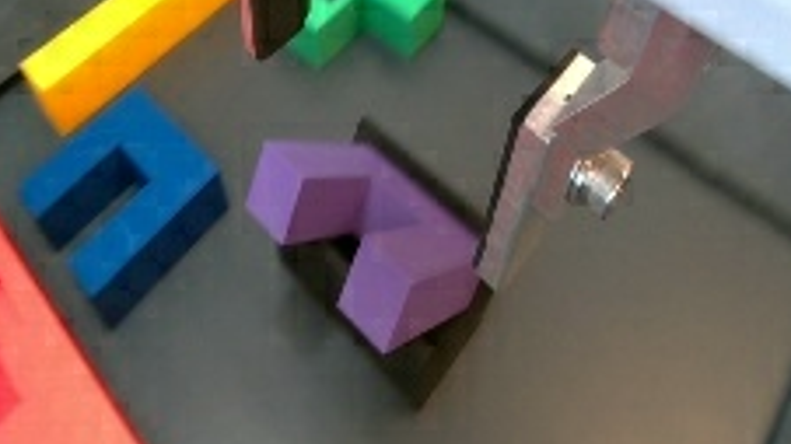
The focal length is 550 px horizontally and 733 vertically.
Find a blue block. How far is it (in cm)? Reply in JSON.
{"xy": [134, 148], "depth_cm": 37.7}
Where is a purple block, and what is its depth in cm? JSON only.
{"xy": [411, 274], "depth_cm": 24.4}
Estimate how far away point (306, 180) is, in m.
0.273
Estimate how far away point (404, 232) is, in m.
0.277
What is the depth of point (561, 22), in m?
0.421
